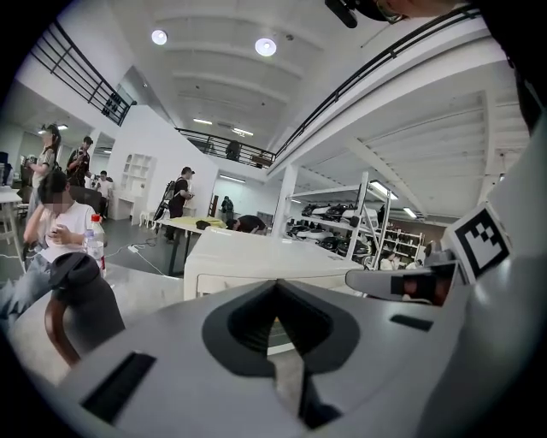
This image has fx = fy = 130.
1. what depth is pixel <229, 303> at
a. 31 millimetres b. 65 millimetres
b
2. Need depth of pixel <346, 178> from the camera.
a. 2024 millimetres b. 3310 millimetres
b
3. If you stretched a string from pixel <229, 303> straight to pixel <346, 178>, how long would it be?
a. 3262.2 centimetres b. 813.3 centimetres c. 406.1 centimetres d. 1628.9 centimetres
c
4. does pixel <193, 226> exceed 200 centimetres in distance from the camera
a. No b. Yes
a
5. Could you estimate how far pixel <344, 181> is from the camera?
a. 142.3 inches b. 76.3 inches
a
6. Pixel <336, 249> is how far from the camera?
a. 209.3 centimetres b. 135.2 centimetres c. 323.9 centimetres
b
